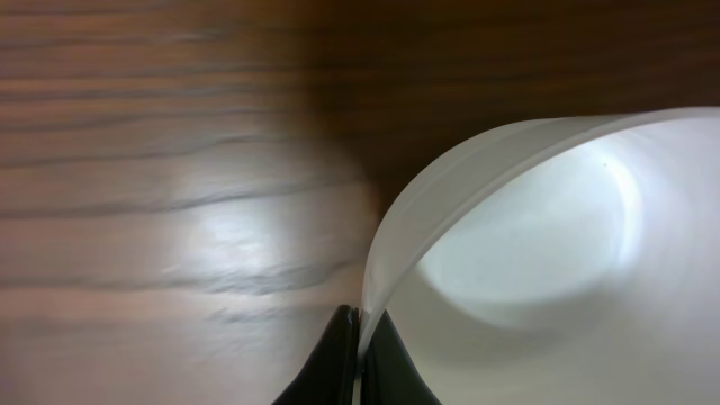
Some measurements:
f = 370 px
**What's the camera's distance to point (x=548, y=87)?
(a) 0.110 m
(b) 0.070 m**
a

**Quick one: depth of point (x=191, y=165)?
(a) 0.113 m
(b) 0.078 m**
a

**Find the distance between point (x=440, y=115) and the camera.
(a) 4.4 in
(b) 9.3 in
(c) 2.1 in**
a

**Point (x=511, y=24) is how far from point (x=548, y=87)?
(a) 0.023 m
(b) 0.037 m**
a

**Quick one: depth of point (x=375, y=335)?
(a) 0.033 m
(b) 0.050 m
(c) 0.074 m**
c

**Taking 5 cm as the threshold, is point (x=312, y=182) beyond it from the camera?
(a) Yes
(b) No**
a

